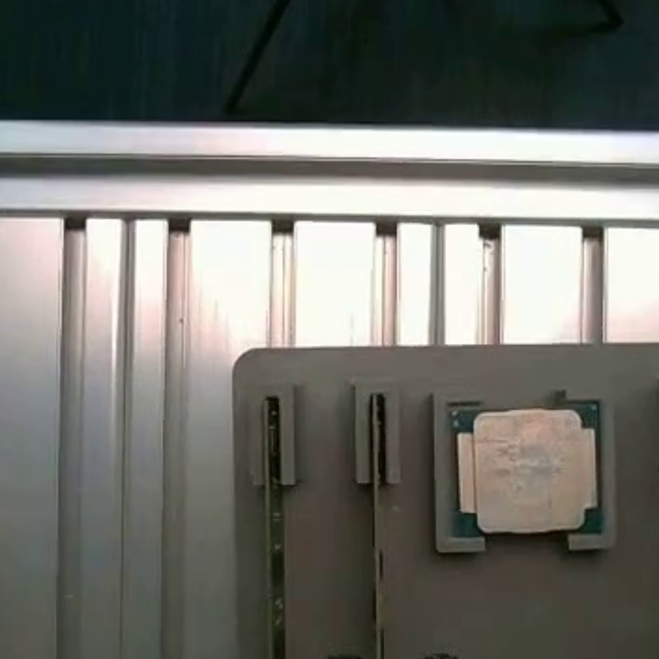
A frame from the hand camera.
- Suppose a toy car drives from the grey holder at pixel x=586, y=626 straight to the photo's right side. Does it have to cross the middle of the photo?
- No.
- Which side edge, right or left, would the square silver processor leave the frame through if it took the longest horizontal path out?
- Left.
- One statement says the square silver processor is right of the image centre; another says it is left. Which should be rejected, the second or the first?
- The second.
